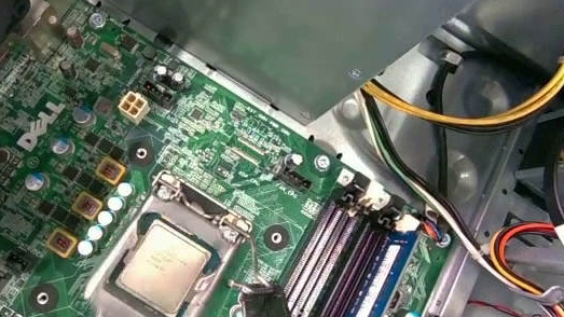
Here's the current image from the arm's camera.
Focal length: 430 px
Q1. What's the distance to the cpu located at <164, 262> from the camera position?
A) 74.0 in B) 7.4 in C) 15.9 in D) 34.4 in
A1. B

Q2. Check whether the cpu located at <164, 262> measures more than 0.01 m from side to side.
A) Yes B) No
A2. A

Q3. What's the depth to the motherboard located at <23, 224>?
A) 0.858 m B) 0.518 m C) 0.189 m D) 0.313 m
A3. C

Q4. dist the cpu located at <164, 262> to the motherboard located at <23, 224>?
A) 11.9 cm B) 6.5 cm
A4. B

